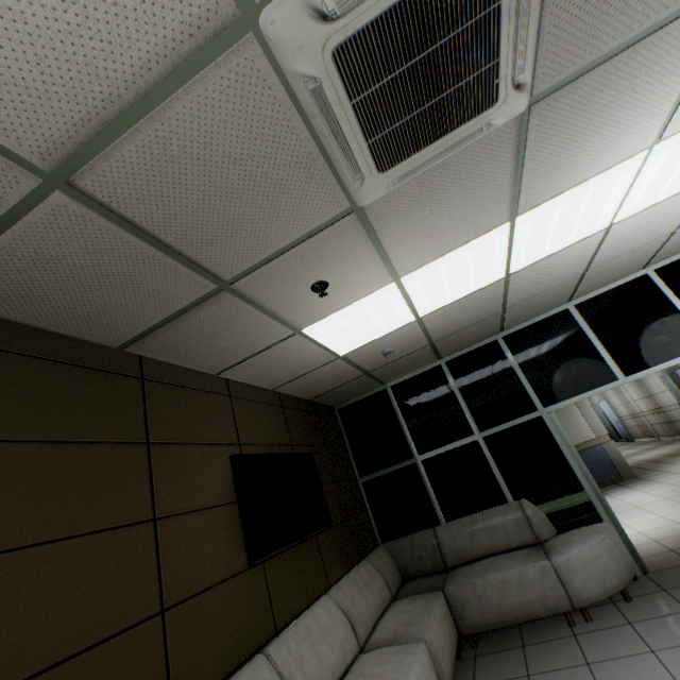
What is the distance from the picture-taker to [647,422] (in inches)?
531

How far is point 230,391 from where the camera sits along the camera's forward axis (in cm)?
351

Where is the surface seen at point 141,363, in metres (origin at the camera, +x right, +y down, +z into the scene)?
(-1.54, 0.19, 2.65)

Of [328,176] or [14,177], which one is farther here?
[328,176]

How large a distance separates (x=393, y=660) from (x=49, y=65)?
3979 mm

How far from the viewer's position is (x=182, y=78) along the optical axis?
4.00 feet

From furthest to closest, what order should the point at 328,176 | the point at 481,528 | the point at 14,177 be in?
the point at 481,528, the point at 328,176, the point at 14,177

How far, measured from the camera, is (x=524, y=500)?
4508mm

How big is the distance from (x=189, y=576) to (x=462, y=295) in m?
3.35

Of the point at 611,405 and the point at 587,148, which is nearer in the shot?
the point at 587,148

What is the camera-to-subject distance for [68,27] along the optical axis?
1014 mm

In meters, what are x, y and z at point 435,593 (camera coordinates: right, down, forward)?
(1.08, 2.87, 3.86)

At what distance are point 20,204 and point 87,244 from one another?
28 cm

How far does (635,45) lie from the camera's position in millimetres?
1669

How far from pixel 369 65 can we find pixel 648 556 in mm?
6186

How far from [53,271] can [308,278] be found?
1.44 metres

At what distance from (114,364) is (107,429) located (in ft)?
1.59

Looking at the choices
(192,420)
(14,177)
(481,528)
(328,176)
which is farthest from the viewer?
(481,528)

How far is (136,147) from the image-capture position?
1355 mm

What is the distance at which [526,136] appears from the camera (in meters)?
1.96

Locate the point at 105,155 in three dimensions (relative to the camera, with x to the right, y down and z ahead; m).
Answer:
(-0.93, -0.73, 1.35)

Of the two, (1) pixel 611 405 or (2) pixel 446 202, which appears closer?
(2) pixel 446 202

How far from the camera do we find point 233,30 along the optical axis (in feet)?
3.77
